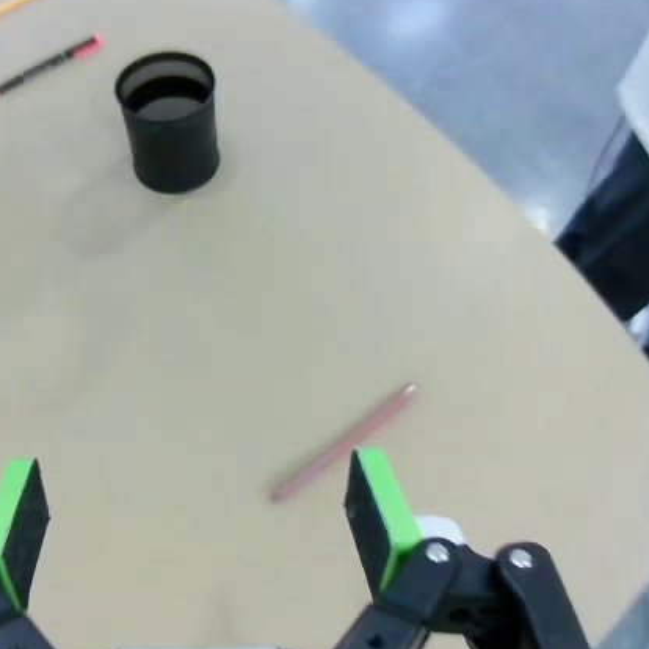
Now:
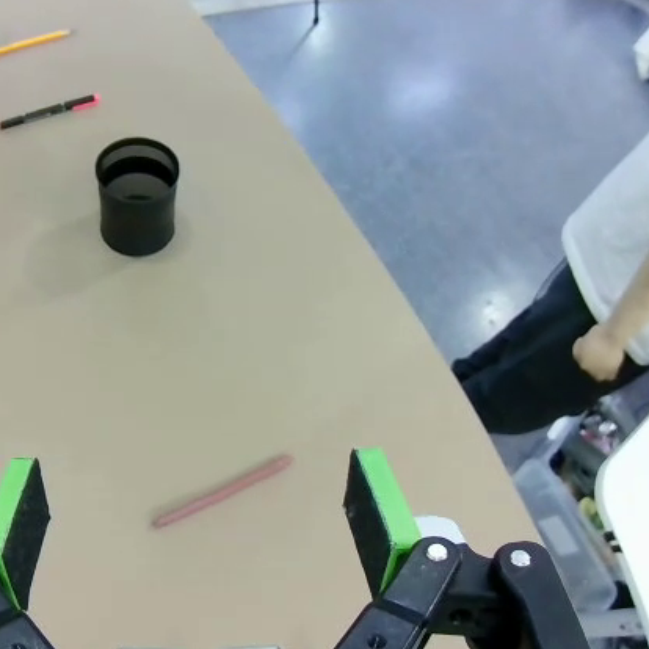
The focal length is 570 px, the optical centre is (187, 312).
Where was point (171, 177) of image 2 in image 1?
[204, 90]
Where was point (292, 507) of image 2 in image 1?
[432, 443]
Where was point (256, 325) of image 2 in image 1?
[341, 240]
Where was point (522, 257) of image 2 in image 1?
[563, 152]
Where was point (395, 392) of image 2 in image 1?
[513, 287]
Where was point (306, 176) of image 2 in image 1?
[351, 73]
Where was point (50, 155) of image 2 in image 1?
[61, 107]
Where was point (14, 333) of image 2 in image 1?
[60, 306]
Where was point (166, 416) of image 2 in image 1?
[263, 365]
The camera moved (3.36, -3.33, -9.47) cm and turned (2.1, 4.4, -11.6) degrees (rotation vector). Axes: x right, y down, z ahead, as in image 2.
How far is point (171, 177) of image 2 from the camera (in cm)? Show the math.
In image 1: (204, 90)
Lens distortion: too large to triangulate
Depth ≈ 56.0 cm
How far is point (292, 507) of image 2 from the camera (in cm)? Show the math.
In image 1: (432, 443)
Lens distortion: too large to triangulate
Depth ≈ 50.0 cm
